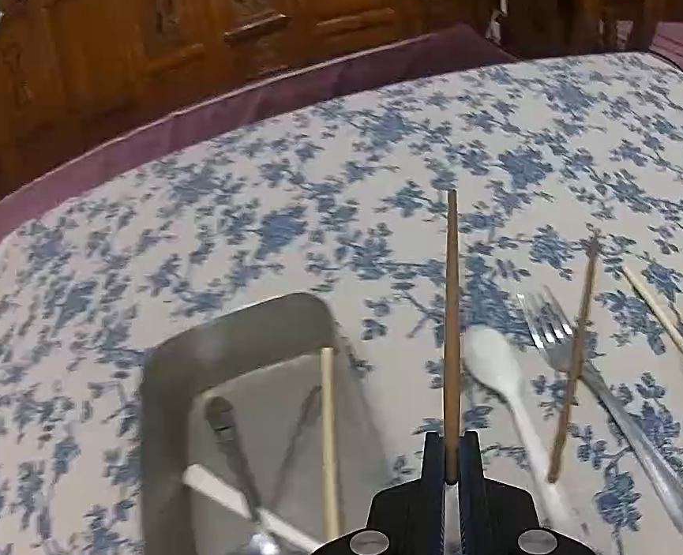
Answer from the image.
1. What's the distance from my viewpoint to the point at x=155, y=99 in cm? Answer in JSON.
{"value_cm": 117.4}
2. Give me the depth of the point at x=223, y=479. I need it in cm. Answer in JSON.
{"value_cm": 26.2}
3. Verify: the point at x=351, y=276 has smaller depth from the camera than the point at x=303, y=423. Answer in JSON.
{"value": false}
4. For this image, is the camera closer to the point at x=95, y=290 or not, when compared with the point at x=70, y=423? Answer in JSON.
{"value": false}
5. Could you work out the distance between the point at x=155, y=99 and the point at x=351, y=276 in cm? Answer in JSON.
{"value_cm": 107.5}
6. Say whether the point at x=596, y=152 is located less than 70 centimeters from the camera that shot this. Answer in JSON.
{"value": true}
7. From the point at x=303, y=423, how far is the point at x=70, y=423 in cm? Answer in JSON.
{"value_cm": 20.6}
